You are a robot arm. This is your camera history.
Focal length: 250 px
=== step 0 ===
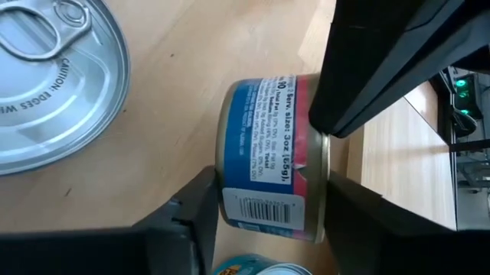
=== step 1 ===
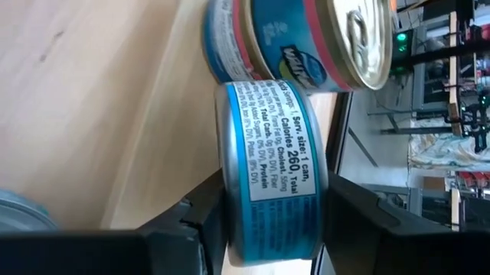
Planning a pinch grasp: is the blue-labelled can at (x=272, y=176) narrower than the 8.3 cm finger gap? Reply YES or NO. YES
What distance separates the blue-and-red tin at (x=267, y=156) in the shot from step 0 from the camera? 9.2 cm
